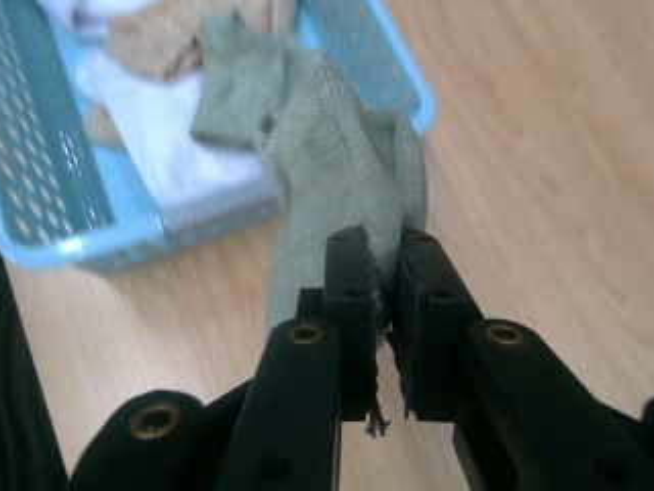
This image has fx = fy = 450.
The image puts the basket located at 15,174 at a depth of 215 millimeters.
The image puts pixel 454,215 at a depth of 303 millimeters.
In the comparison between pixel 307,279 and pixel 90,86, the closer to the camera is pixel 307,279.
